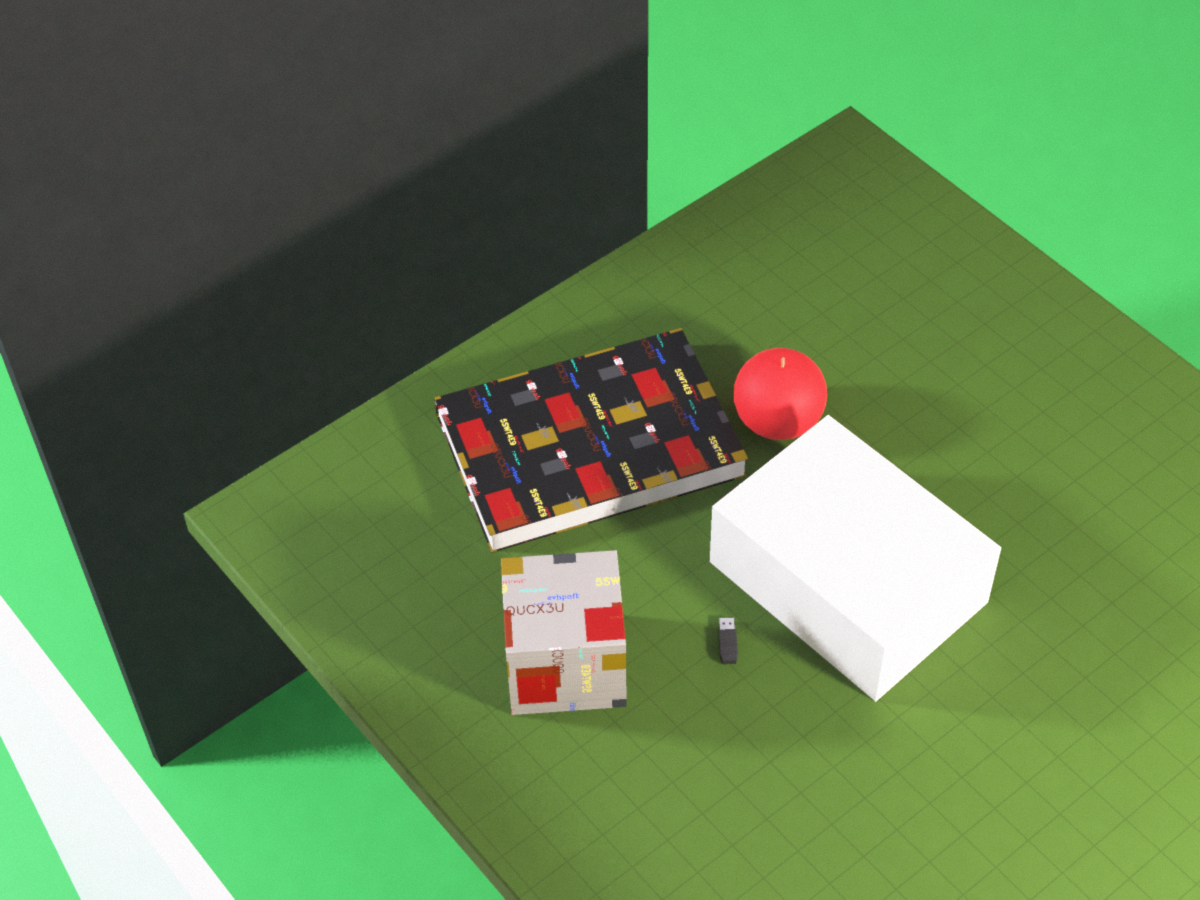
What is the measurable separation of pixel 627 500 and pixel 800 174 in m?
0.44

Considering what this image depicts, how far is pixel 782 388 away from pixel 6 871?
51.82 inches

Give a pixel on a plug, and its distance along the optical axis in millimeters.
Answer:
(727,641), 1666 millimeters

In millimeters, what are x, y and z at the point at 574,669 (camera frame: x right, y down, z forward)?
(-20, 170, 1588)

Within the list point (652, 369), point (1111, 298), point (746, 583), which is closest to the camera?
point (746, 583)

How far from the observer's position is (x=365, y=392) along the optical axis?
2.40 m

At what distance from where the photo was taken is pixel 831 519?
164.9 cm

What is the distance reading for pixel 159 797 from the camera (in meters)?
2.59

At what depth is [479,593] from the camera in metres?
1.71

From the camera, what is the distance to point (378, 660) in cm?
166.9

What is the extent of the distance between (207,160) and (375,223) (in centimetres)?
26.8

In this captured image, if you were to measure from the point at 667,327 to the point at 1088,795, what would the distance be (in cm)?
57.7

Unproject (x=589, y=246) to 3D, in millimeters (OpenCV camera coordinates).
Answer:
(-13, -249, 2515)

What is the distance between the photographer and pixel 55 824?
1840 mm

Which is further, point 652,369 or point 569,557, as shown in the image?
point 652,369

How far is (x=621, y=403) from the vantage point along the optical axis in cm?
179.7

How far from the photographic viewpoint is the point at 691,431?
1776 mm

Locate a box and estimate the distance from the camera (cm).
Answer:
(564, 632), 157.2 cm

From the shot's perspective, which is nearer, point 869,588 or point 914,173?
point 869,588
